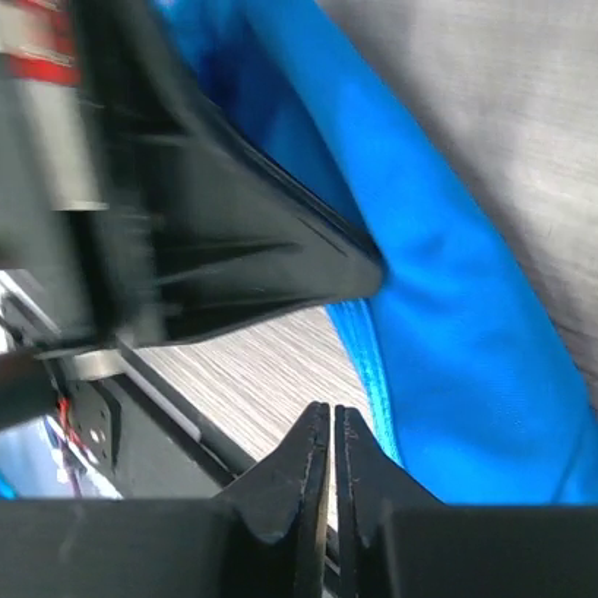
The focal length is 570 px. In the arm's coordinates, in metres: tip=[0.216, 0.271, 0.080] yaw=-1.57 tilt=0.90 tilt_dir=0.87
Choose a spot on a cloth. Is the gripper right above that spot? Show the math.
Cloth: at (472, 380)
Where the gripper would land: (448, 365)
Offset right in the image ≈ 0.010 m
Offset up in the image ≈ -0.002 m
Image right, in the arm's axes = (cos(yaw), sin(yaw)) = (cos(-1.57), sin(-1.57)) = (0.001, -1.000)
Image up, in the arm's axes = (-sin(yaw), cos(yaw)) = (1.000, 0.001)
Move = offset right × image right + offset up × image up = 0.010 × (0.001, -1.000) + (-0.002) × (1.000, 0.001) = (-0.002, -0.010) m
New position = tip + move = (0.216, 0.271) + (-0.002, -0.010) = (0.214, 0.261) m
Distance to move = √((-0.002)² + (-0.010)²) = 0.010 m
Lined up (within 0.02 m)? 0.010 < 0.02, so yes
